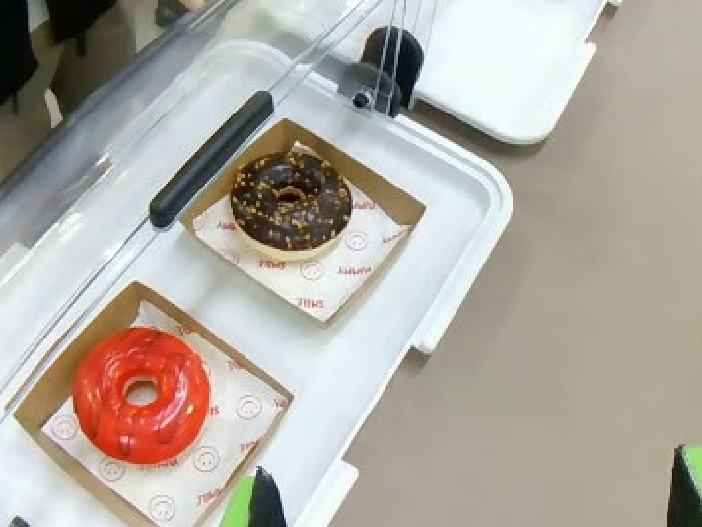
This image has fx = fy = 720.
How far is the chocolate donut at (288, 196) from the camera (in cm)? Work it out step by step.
Actual size ≈ 8.9 cm
Edges: (234, 220), (347, 191)
Size in pixels = √((347 − 234)² + (220 − 191)²) = 117 px
Distance from the camera = focal length × actual size / size in pixels = 720 × 8.9 / 117 = 54.8 cm
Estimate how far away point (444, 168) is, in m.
0.595
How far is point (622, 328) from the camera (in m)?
0.573
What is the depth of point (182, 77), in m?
0.401
